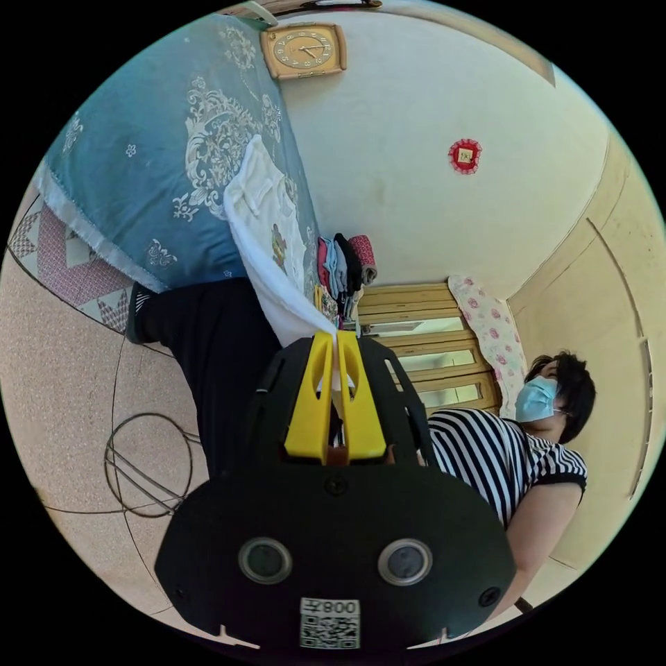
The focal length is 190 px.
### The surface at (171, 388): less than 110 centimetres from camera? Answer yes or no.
Yes

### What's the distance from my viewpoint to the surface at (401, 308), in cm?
212.7 centimetres

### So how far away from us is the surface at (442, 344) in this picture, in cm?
195.1 centimetres

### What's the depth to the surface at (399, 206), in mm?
1289 millimetres

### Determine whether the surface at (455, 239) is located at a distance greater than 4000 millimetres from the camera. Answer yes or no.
No

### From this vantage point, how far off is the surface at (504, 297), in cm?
248.3 centimetres

